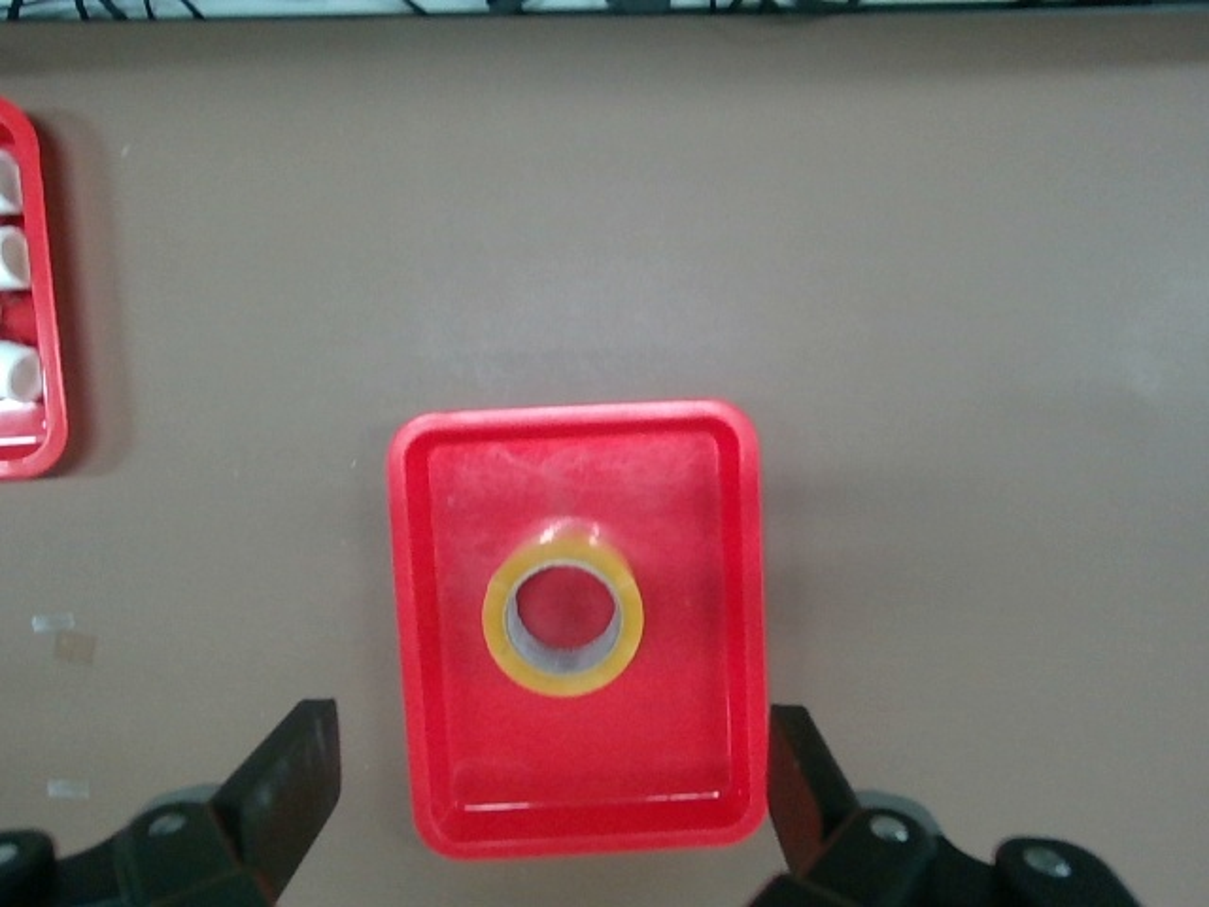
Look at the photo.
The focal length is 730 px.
Prompt: For a close-range photo scan at the same distance, which of the tape or the red tray @ column 648, row 760 would take more shots to cover completely?
A: the tape
B: the red tray
Response: B: the red tray

Prompt: Could a hand that only just wraps around the tape manage to wrap around the red tray @ column 648, row 760?
A: yes
B: no
Response: B: no

